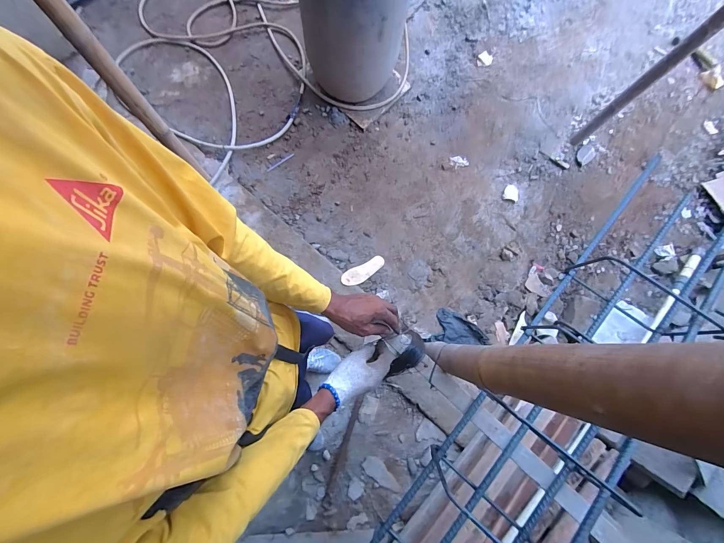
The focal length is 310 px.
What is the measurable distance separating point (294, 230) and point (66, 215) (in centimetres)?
155.4

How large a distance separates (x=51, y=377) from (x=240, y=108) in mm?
2273

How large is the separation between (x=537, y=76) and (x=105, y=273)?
8.760ft

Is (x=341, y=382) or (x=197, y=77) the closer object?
(x=341, y=382)

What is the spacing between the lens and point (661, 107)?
196.7 centimetres

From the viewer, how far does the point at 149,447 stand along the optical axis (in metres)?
0.237

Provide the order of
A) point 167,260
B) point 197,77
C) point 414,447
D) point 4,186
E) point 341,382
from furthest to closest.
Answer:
point 197,77 > point 414,447 > point 341,382 > point 167,260 > point 4,186

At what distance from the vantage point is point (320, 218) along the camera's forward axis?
5.775ft

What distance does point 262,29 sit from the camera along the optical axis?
2263 mm

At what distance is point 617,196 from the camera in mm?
1889

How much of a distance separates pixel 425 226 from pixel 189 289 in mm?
1604

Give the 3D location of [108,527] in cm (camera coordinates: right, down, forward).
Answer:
(-17.8, 18.0, 21.6)

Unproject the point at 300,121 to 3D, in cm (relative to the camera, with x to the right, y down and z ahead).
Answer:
(-39.3, -95.4, 195.4)

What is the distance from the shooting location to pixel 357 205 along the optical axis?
178.1cm

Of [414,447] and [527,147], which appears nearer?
[414,447]

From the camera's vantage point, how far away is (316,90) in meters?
1.985

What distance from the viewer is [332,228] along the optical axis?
174.4 cm

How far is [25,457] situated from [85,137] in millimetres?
200

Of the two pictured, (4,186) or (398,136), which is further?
(398,136)

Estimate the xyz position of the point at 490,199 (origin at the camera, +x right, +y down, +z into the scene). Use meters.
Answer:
(0.762, -0.426, 1.829)

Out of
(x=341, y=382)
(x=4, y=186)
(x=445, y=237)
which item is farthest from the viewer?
(x=445, y=237)

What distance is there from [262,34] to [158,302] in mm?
2745

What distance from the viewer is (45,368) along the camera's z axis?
176 millimetres
